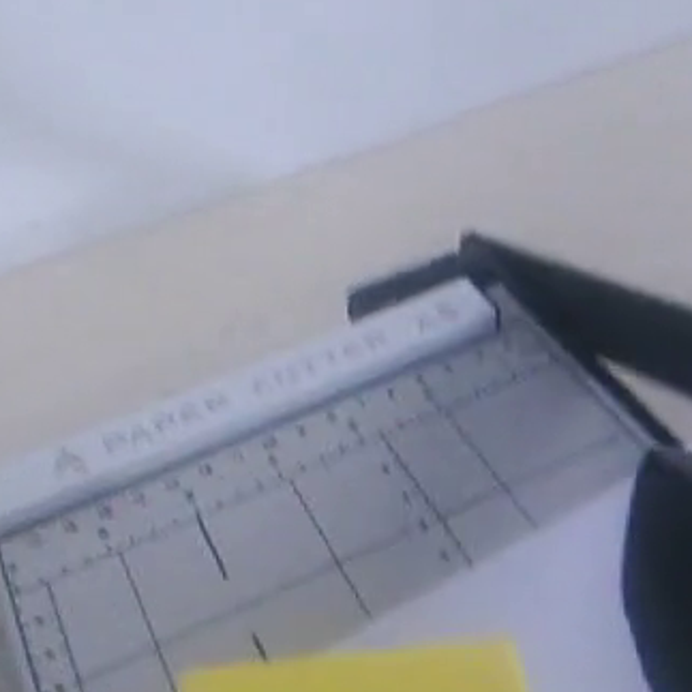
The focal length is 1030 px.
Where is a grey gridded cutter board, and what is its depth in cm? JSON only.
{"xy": [251, 517], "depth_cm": 27.9}
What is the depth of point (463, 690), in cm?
17.8
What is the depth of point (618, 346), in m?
0.295
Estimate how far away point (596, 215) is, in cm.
41.8
